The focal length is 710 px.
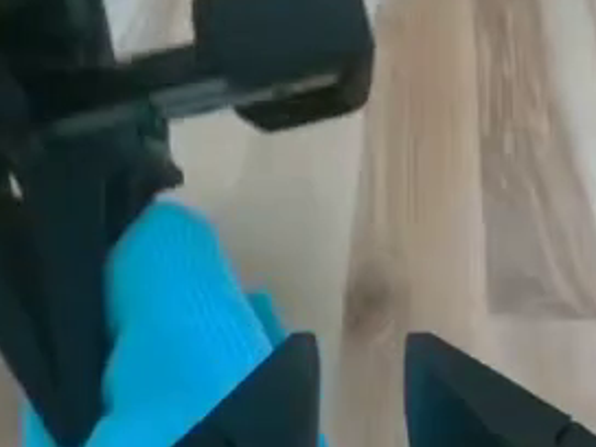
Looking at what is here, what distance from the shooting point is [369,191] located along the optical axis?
25.4cm

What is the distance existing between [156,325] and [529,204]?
136mm

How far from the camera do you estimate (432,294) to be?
22.1 cm

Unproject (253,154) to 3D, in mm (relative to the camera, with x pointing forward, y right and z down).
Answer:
(275, -17, -26)

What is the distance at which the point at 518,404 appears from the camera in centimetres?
7.9

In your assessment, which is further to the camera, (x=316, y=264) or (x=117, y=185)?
(x=316, y=264)

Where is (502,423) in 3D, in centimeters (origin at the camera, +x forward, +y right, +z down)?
(7.4, 2.1, 2.1)

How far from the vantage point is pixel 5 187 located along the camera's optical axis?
0.171 m

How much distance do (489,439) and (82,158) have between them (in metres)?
0.120

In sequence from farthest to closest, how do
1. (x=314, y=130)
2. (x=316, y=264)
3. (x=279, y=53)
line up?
(x=314, y=130), (x=316, y=264), (x=279, y=53)

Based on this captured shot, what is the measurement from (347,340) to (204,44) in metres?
0.100

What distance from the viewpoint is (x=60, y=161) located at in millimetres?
164

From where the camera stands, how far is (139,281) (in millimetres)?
174

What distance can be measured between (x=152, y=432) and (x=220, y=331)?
2.8 centimetres

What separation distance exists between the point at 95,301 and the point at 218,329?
32 millimetres

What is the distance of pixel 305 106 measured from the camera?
20.4 centimetres

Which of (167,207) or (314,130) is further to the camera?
(314,130)

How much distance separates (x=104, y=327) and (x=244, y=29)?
0.080 m

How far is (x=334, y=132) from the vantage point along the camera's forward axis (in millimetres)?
277

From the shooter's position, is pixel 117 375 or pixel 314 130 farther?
pixel 314 130

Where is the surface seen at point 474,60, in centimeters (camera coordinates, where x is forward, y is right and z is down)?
(29.8, 7.3, -6.8)

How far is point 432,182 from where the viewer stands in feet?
0.832

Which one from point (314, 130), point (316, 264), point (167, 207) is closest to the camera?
point (167, 207)
